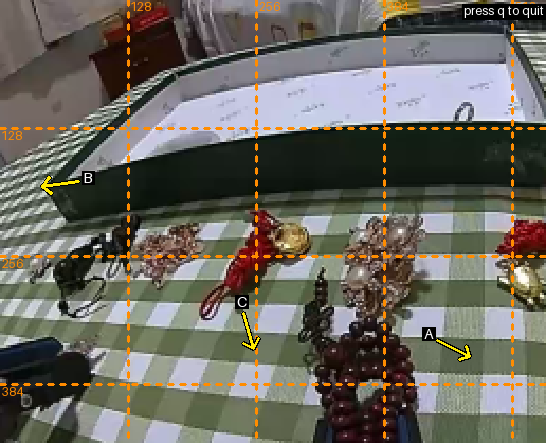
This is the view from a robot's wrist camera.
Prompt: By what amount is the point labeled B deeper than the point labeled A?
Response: ~30.0 centimeters

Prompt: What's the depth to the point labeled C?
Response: ~16.0 centimeters

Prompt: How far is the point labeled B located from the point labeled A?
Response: ~44.3 centimeters

